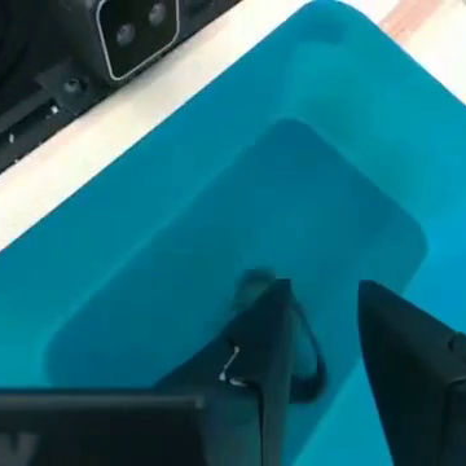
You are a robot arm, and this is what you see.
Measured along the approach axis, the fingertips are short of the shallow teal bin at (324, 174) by 11.7cm.
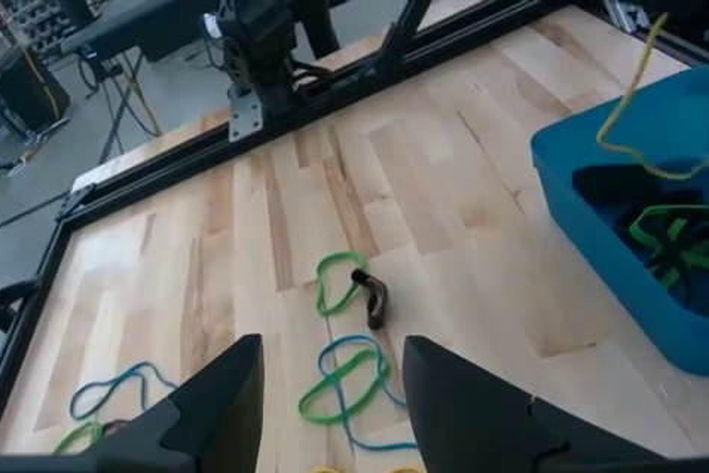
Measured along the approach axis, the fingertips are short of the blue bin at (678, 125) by 26.5cm.
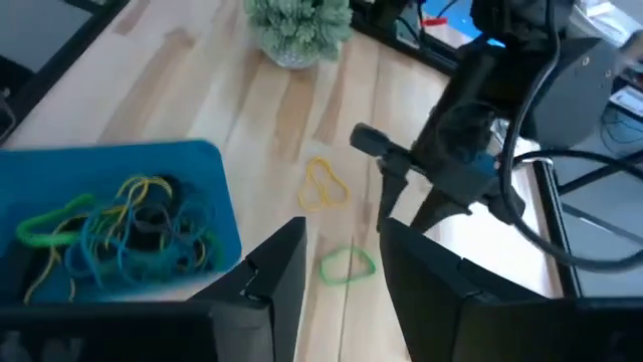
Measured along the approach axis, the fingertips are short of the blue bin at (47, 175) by 15.9cm.
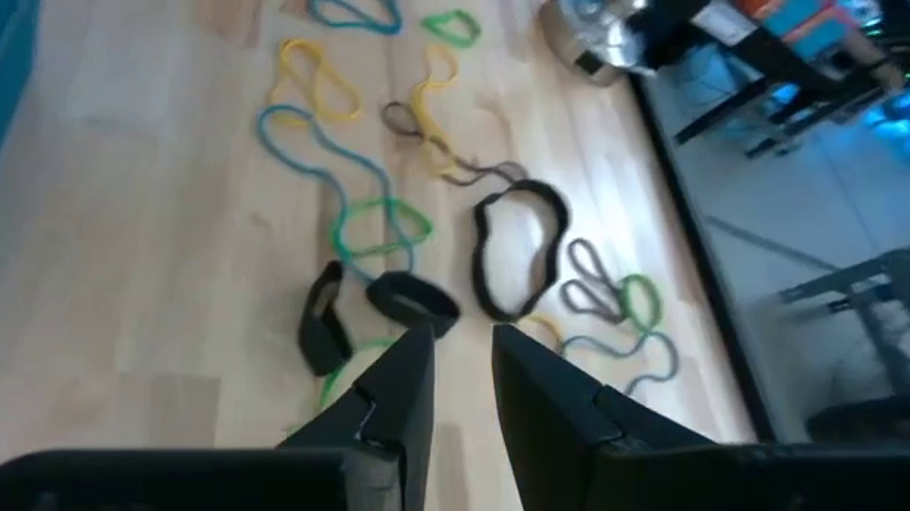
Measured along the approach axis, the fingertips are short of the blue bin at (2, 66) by 10.5cm.
